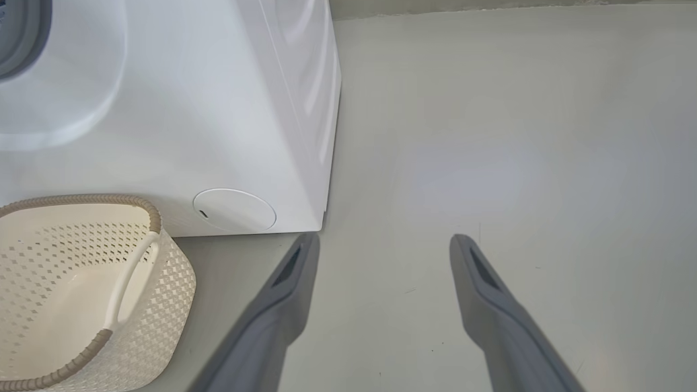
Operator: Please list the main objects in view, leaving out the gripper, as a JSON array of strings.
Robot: ["white front-loading washing machine", "cream woven-style basket"]
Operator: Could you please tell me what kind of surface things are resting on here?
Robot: A smooth grey floor
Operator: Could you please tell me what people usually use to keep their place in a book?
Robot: A bookmark
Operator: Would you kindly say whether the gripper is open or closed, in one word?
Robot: Open
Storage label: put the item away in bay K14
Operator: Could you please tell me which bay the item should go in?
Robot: Bay K14
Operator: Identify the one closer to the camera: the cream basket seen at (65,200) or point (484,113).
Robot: The cream basket seen at (65,200) is in front.
